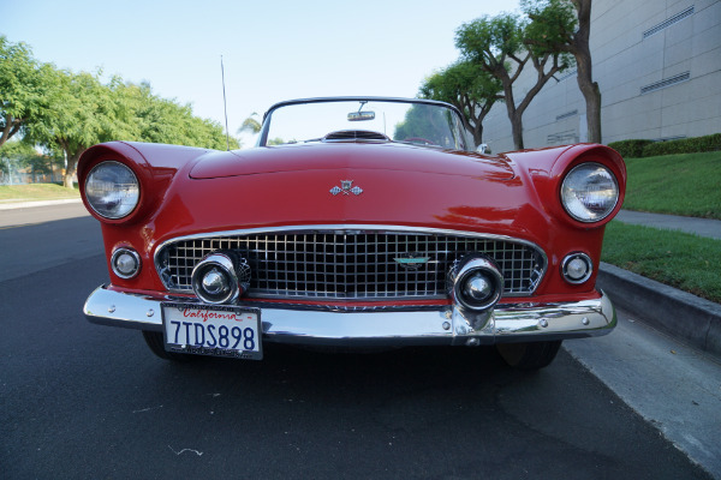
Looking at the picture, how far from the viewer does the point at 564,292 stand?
1.82 metres

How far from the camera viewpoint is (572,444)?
1.63m

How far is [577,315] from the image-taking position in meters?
1.72

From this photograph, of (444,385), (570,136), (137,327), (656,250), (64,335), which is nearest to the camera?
(137,327)

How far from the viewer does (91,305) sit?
5.93 feet

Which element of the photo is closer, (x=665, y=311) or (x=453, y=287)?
(x=453, y=287)

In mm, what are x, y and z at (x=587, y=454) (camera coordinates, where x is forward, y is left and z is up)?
(1572, -729, -691)

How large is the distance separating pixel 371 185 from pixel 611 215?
2.91 ft

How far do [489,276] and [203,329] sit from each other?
0.98m

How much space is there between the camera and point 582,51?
13.3 m

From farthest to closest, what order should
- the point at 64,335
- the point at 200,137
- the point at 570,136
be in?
the point at 200,137 → the point at 570,136 → the point at 64,335

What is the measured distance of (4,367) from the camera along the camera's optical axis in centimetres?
228

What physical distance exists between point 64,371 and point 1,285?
2.38 m

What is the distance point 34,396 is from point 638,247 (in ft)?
14.2

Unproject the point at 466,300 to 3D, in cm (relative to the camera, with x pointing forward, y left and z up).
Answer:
(164, -36, -20)

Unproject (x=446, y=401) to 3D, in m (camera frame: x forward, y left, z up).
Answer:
(1.92, -0.34, -0.63)

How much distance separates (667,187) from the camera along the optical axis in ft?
29.2

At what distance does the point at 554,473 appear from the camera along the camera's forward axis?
1.47 metres

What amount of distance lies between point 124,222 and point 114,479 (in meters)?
0.88

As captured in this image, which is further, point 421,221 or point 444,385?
point 444,385

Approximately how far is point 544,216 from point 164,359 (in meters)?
1.82

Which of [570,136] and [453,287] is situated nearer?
[453,287]

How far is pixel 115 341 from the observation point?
2648 millimetres
